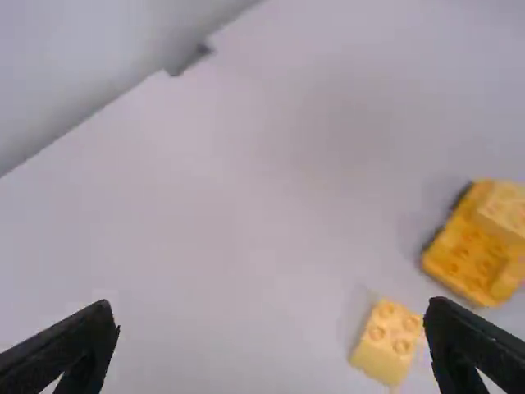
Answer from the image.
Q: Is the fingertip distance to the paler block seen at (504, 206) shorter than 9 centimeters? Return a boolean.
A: False
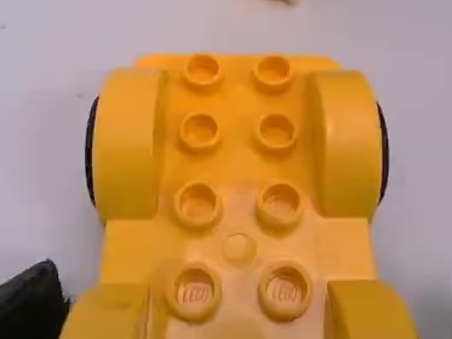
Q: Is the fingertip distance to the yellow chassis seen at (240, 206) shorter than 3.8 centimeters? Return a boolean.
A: True
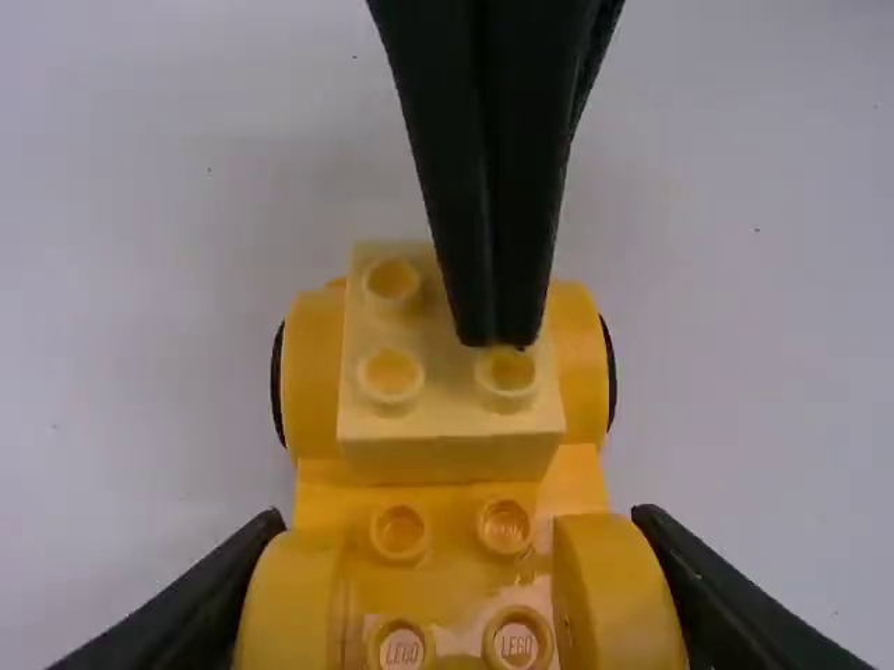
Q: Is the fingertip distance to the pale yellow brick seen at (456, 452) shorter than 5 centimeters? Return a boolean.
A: True
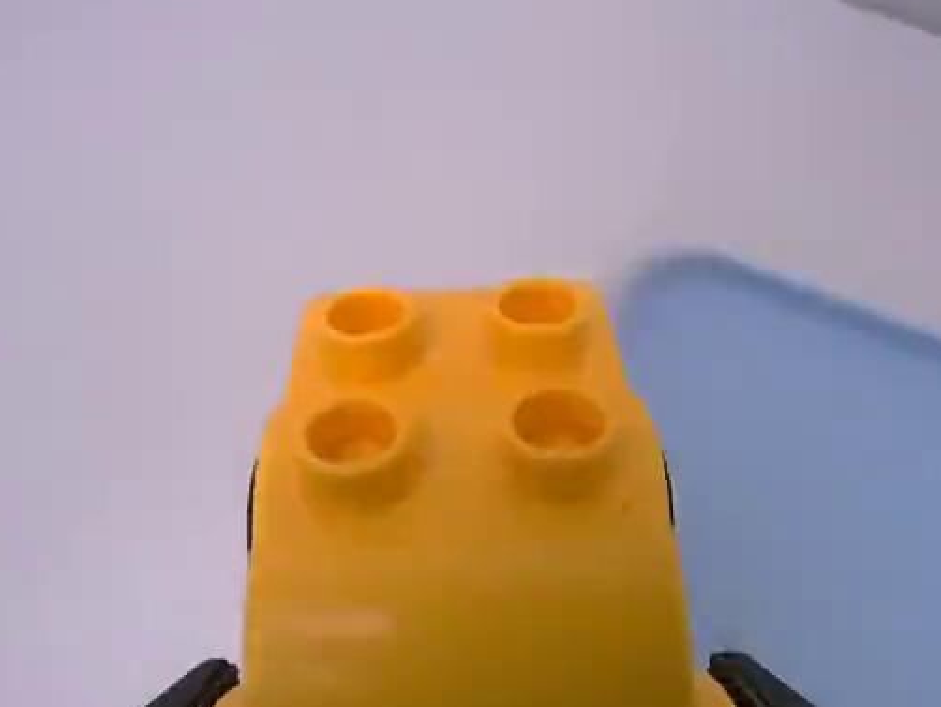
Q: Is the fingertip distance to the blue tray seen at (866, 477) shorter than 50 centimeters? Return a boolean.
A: True
